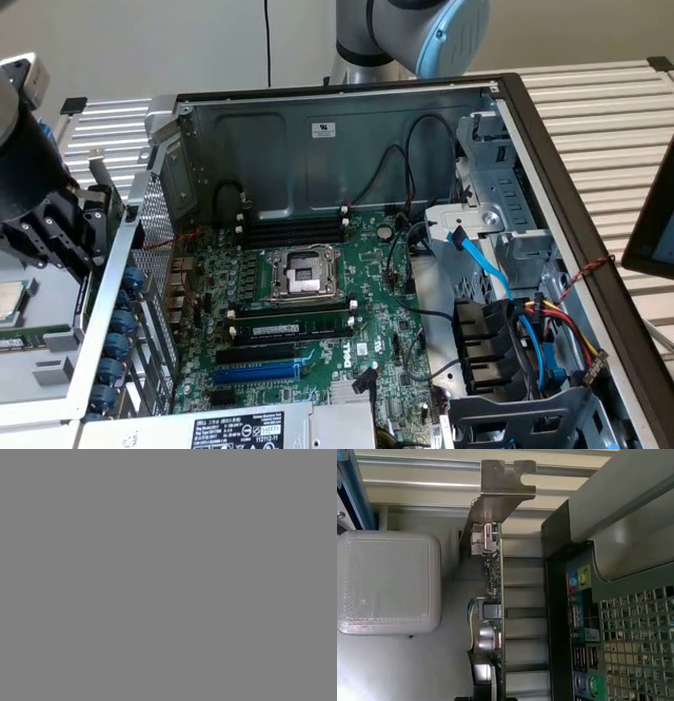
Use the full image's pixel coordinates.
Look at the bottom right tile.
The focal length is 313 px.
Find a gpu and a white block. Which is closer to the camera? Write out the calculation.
Gpu: at (488, 611), depth ≈ 13.6 cm
White block: at (386, 580), depth ≈ 8.1 cm
Depths: 8.1 < 13.6
Closer: white block
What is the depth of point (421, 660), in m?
0.216
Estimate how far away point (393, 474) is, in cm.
24.2
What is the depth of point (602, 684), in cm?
18.5
